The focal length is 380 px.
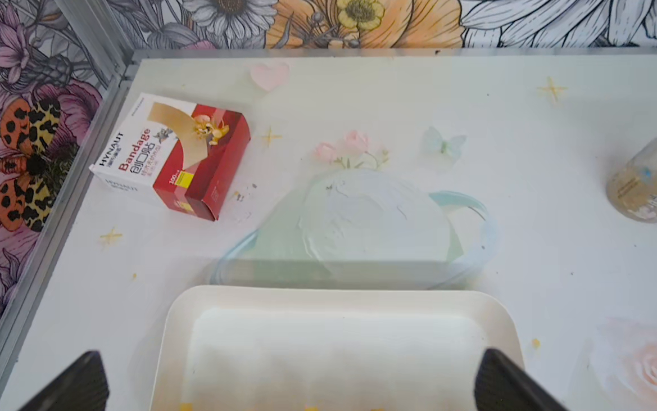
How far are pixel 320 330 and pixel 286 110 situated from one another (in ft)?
0.78

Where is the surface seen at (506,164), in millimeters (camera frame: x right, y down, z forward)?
(182, -43, 409)

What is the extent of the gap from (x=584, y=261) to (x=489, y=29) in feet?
0.92

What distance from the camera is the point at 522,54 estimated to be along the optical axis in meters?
0.49

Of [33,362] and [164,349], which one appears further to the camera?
[33,362]

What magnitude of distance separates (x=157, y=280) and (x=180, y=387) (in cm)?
9.4

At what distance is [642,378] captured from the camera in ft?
1.07

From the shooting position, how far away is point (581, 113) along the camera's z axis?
17.01 inches

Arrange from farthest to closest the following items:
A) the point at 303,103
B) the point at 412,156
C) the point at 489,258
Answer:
the point at 303,103
the point at 412,156
the point at 489,258

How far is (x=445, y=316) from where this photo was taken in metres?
0.34

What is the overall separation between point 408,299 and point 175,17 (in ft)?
1.48

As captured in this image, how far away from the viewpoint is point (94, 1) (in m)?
0.46

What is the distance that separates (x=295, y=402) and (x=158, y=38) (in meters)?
0.48

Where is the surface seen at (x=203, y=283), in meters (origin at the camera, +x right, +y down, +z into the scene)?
(-0.121, 0.068, 0.362)

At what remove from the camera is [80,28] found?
0.46m

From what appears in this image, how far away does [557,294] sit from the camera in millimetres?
354

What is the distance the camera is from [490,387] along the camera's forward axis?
9.9cm

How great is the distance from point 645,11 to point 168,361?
1.998 ft

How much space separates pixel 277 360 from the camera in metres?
0.33

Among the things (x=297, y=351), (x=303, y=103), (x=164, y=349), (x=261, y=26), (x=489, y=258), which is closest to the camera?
(x=164, y=349)

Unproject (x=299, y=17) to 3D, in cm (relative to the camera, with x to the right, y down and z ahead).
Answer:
(-4.1, -23.5, 47.8)

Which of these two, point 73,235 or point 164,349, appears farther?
point 73,235

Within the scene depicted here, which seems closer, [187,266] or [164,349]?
[164,349]
